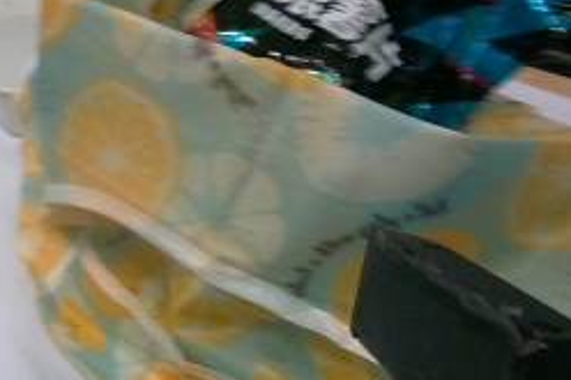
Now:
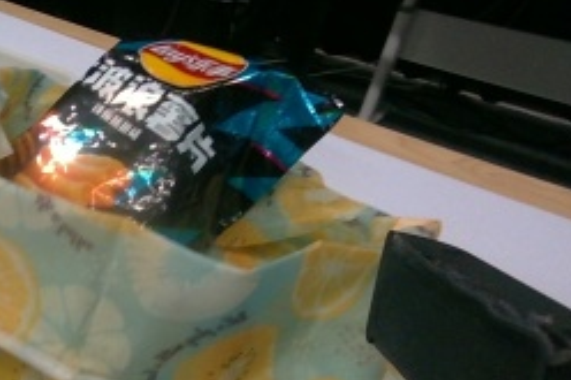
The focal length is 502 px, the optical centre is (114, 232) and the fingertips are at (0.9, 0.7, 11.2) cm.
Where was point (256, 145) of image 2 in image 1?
[453, 62]
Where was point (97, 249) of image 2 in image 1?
[260, 108]
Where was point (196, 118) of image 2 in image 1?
[384, 17]
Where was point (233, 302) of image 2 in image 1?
[435, 181]
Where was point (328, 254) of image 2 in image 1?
out of view
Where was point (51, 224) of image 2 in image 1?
[209, 75]
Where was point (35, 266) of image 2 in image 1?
[182, 129]
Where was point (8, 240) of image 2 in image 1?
[154, 99]
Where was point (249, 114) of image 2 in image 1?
[451, 21]
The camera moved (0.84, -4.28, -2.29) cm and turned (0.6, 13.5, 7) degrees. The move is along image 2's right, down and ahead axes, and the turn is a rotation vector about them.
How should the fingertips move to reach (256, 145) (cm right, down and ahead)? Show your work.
Match in image 1: (453, 62)
Lens distortion: small
Without the rotation = (453, 62) rotated by (-0.6, -13.5, -7) degrees = (282, 58)
Disparity in y = 58 - 145 = -87 px
Pixels from centre = 58 - 232 = -174 px
Depth = (focal length * move down - pixels from centre * move ahead) / disparity = (502 * (-4.28) - (-174) * (-2.29)) / (-87) = (-2148.56 - 398.46) / (-87) = -2547.02 / (-87) = 29.3 cm
Right of the camera = (x - centre x) * depth / focal length = (256 - 114) * 29.3 / 502 = 8.3 cm
Down from the camera = (y - centre y) * depth / focal length = (145 - 232) * 29.3 / 502 = -5.1 cm
Offset = (right, down, depth) - fingertips = (8.3, -5.1, 29.3) - (0.9, 0.7, 11.2) = (7.4, -5.8, 18.1) cm
Between the fingers? no
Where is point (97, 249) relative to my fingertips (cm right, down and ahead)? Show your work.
Match in image 1: (260, 108)
Lens distortion: small
Without the rotation = (260, 108) rotated by (-0.6, -13.5, -7) degrees = (123, 109)
Disparity in y = 109 - 249 = -140 px
Pixels from centre = 109 - 232 = -123 px
Depth = (focal length * move down - pixels from centre * move ahead) / disparity = (502 * (-4.28) - (-123) * (-2.29)) / (-140) = (-2148.56 - 281.67) / (-140) = -2430.23 / (-140) = 17.4 cm
Right of the camera = (x - centre x) * depth / focal length = (97 - 114) * 17.4 / 502 = -0.6 cm
Down from the camera = (y - centre y) * depth / focal length = (249 - 232) * 17.4 / 502 = 0.6 cm
Offset = (right, down, depth) - fingertips = (-0.6, 0.6, 17.4) - (0.9, 0.7, 11.2) = (-1.5, -0.1, 6.2) cm
Between the fingers? no
